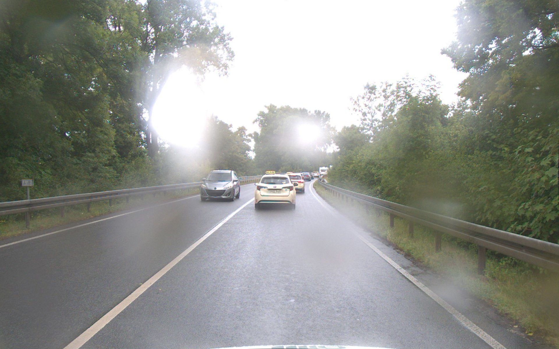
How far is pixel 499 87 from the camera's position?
10.5 metres

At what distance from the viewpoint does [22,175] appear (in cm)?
1460

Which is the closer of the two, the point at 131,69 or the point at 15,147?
the point at 15,147

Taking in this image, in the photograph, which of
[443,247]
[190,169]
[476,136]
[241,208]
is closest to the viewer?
[443,247]

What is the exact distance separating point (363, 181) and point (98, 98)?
48.3 ft

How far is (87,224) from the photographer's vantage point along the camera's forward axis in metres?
13.6

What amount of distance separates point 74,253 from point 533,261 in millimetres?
7658

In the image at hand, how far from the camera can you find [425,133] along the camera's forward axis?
17.8 metres

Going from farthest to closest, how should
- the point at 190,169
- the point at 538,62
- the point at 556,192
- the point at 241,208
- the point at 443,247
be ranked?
the point at 190,169 → the point at 241,208 → the point at 538,62 → the point at 443,247 → the point at 556,192

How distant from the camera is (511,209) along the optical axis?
8.01 m

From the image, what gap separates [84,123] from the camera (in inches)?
918

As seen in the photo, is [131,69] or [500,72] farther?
[131,69]

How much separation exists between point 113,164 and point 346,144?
36698 mm

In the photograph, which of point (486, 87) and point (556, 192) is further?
point (486, 87)

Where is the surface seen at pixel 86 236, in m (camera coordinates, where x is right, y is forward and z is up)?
(-4.73, 11.29, -1.48)

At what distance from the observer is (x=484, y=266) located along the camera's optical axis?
7.24 m

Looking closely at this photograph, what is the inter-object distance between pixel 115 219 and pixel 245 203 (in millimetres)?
9485

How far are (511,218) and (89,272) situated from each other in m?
6.95

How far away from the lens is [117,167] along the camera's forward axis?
2877 centimetres

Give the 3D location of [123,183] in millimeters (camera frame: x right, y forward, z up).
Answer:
(-8985, 26311, -632)

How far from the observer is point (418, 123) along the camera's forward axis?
18.2 m

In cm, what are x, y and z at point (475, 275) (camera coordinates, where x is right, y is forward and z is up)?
(288, 709, -149)

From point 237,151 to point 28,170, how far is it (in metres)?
53.9
